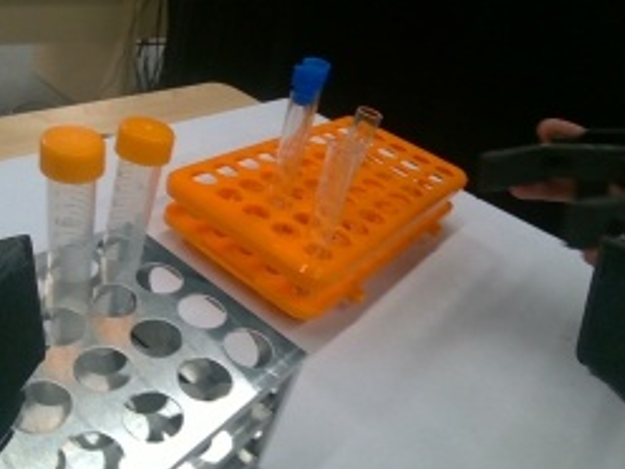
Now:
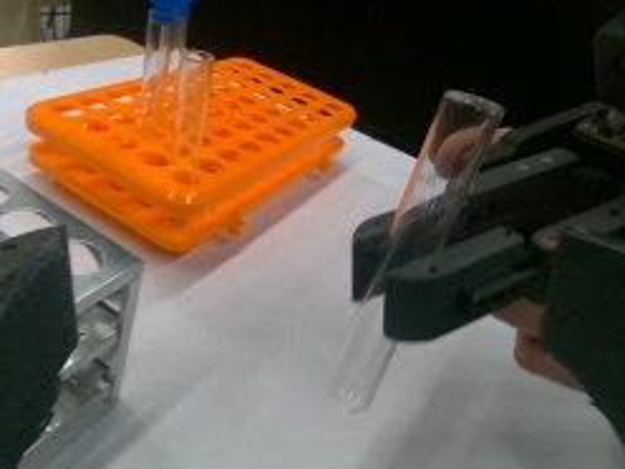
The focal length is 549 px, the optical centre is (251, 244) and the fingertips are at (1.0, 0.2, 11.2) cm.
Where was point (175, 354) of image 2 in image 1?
[305, 424]
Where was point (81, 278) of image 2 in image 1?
[252, 369]
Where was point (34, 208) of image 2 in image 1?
[204, 293]
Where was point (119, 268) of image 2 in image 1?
[286, 360]
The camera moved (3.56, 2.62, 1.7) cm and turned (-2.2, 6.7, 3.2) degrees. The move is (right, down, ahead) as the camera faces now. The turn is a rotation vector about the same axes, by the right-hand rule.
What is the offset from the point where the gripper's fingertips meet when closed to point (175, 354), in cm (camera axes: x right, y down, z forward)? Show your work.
Same point in image 1: (305, 424)
Lens distortion: small
Corrected for the turn = (305, 424) rotated by (2.2, -6.7, -3.2) degrees = (250, 399)
Disparity in x = 250 - 175 = 75 px
Pixels from centre = 250 - 251 = -1 px
Depth = (focal length * move right - pixels from centre * move ahead) / disparity = (549 * 3.56 - (-1) * 1.7) / 75 = (1954.44 - (-1.7)) / 75 = 1956.14 / 75 = 26.1 cm
Right of the camera = (x - centre x) * depth / focal length = (175 - 251) * 26.1 / 549 = -3.6 cm
Down from the camera = (y - centre y) * depth / focal length = (354 - 244) * 26.1 / 549 = 5.2 cm
Offset = (right, down, depth) - fingertips = (-3.6, 5.2, 26.1) - (1.0, 0.2, 11.2) = (-4.6, 5.0, 14.9) cm
Is that point where the fingertips would close? no
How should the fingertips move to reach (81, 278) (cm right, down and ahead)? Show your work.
Same point in image 1: (252, 369)
Lens distortion: small
Corrected for the turn = (252, 369) rotated by (2.2, -6.7, -3.2) degrees = (194, 349)
Disparity in x = 194 - 81 = 113 px
Pixels from centre = 194 - 251 = -57 px
Depth = (focal length * move right - pixels from centre * move ahead) / disparity = (549 * 3.56 - (-57) * 1.7) / 113 = (1954.44 - (-96.9)) / 113 = 2051.34 / 113 = 18.2 cm
Right of the camera = (x - centre x) * depth / focal length = (81 - 251) * 18.2 / 549 = -5.6 cm
Down from the camera = (y - centre y) * depth / focal length = (278 - 244) * 18.2 / 549 = 1.1 cm
Offset = (right, down, depth) - fingertips = (-5.6, 1.1, 18.2) - (1.0, 0.2, 11.2) = (-6.6, 0.9, 7.0) cm
Is that point where the fingertips would close? no
